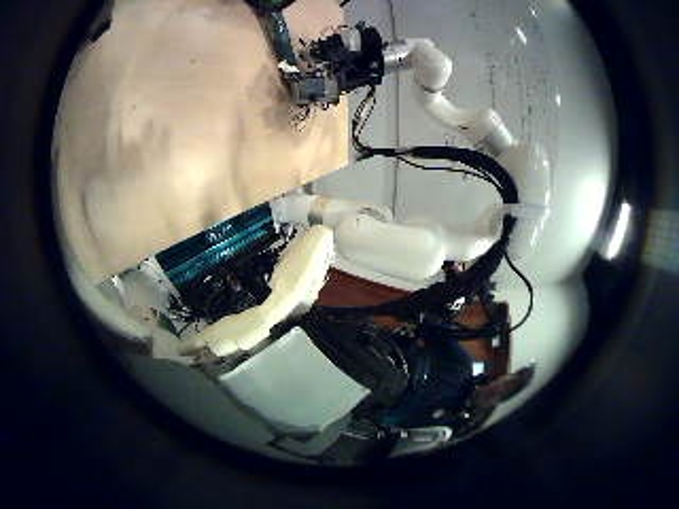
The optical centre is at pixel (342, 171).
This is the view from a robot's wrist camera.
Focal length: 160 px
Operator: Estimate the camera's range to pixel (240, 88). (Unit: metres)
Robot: about 0.276 metres
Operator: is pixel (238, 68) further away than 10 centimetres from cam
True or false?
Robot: true
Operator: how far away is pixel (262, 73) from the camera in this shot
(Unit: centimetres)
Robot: about 31.3 centimetres
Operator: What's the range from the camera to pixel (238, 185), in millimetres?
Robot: about 306 millimetres
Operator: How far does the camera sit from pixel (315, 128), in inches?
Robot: about 20.7 inches
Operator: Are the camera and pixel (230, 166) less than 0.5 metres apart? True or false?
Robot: true
